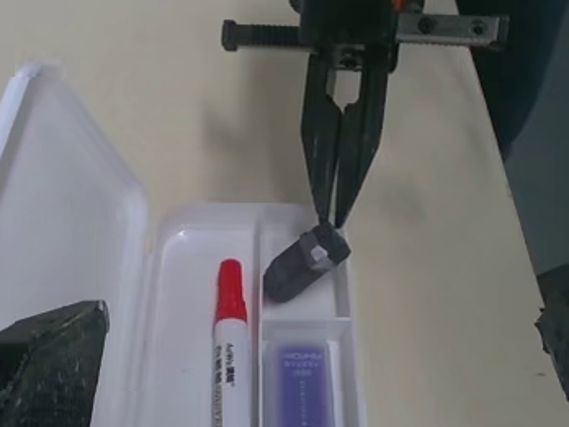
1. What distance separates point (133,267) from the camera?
It's 28 cm away.
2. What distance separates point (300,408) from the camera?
It's 24 cm away.
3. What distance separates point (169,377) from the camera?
It's 26 cm away.
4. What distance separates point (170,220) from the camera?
It's 31 cm away.
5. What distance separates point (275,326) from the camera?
It's 27 cm away.
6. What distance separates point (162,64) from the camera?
It's 39 cm away.
